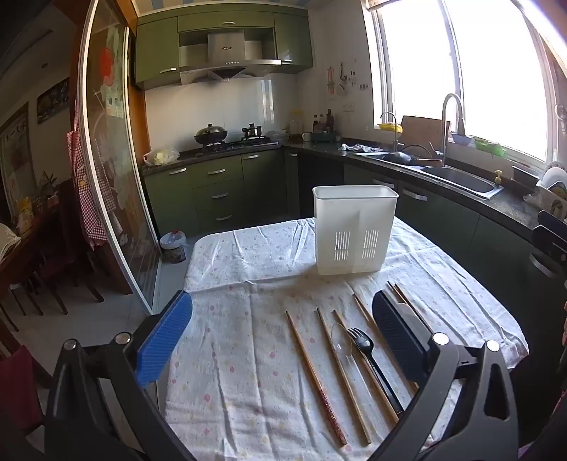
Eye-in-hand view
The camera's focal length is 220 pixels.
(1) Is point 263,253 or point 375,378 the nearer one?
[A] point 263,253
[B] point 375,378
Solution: B
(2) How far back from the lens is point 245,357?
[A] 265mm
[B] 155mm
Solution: A
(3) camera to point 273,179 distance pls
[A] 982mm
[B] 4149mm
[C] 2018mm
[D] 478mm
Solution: C
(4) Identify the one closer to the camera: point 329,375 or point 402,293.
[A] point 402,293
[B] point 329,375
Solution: B
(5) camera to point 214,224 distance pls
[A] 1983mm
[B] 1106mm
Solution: A
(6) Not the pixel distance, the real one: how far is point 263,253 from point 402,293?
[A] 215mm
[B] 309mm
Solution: B
